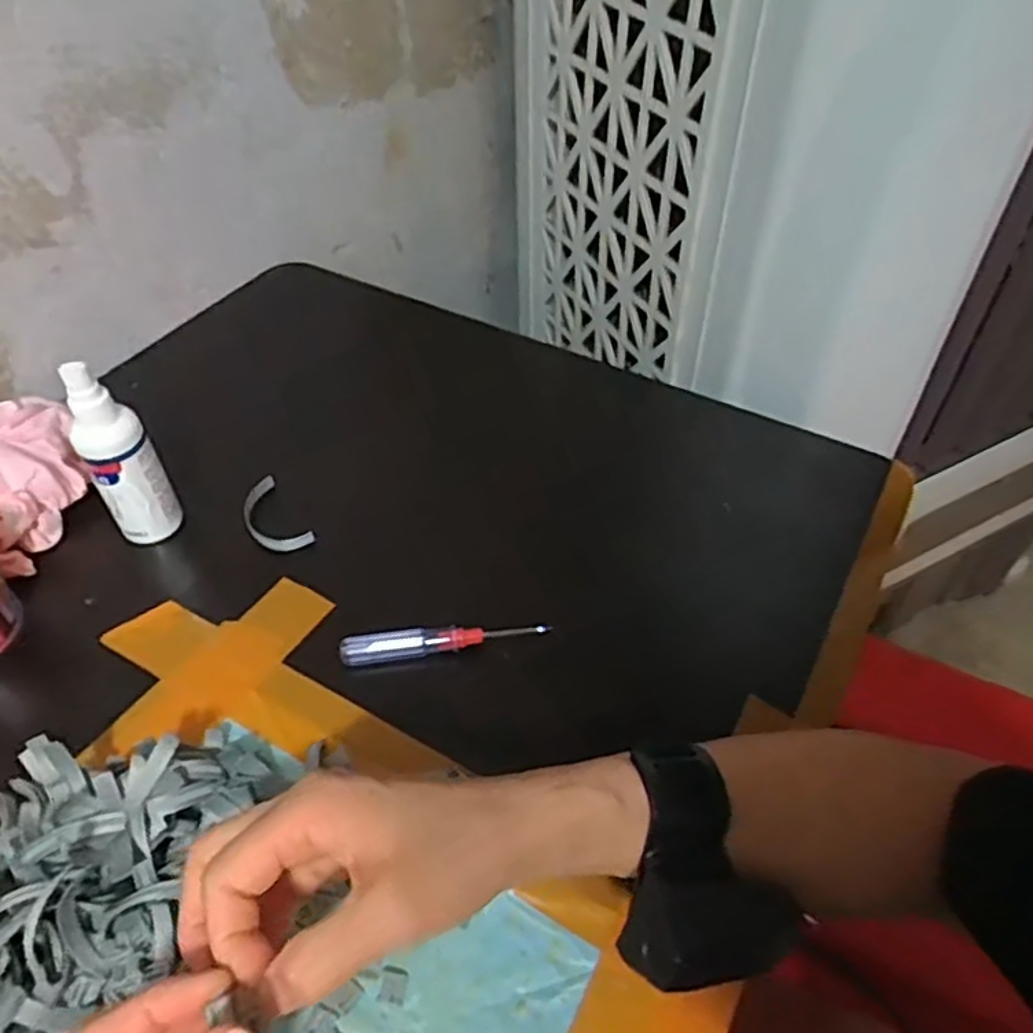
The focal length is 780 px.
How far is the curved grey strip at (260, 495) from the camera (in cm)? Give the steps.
Edges: (258, 481), (307, 548)
Actual span across the view ≈ 5.6 cm
Span in the image = sqrt((307 - 258)^2 + (548 - 481)^2) = 83 px
Depth = focal length * actual span / span in the image = 780 * 5.6 / 83 = 52.6 cm
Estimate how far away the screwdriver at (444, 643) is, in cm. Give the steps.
Edges: (338, 654), (551, 628)
Actual span across the view ≈ 12.4 cm
Span in the image = sqrt((551 - 338)^2 + (654 - 628)^2) = 215 px
Depth = focal length * actual span / span in the image = 780 * 12.4 / 215 = 45.0 cm
